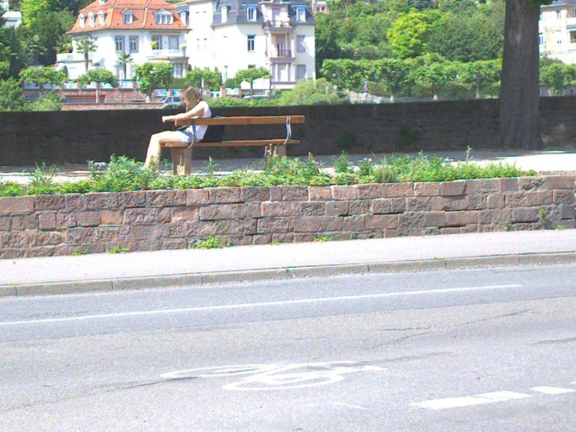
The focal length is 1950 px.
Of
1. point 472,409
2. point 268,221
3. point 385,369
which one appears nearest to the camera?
point 472,409

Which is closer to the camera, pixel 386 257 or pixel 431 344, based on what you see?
pixel 431 344

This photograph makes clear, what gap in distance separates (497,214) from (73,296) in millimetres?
8164

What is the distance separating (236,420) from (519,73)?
82.7 ft

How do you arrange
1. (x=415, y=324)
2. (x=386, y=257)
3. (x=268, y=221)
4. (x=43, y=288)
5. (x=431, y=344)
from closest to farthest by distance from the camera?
(x=431, y=344)
(x=415, y=324)
(x=43, y=288)
(x=386, y=257)
(x=268, y=221)

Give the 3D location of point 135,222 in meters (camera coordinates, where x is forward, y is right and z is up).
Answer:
(22.03, -1.72, -0.08)

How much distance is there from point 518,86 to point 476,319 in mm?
20656

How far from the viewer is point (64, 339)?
13.2m

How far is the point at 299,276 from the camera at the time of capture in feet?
64.7

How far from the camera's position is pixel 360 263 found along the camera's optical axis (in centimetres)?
2042

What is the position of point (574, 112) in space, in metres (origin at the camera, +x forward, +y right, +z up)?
(37.09, 5.41, 1.95)

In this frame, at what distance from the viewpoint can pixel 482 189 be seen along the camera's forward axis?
2460 cm

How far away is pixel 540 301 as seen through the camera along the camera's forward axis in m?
15.6

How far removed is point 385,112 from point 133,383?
25892 mm

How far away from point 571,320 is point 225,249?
8.74 metres

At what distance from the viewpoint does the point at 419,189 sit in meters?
24.1

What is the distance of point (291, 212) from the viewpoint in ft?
75.9

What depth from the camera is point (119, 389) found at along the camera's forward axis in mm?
10834

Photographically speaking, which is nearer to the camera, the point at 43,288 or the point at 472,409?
the point at 472,409

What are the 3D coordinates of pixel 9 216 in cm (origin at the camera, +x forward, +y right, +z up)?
(2114, -303, 0)

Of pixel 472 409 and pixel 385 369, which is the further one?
pixel 385 369

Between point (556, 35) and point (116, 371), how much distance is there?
23.9 m

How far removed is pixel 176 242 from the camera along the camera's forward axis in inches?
874
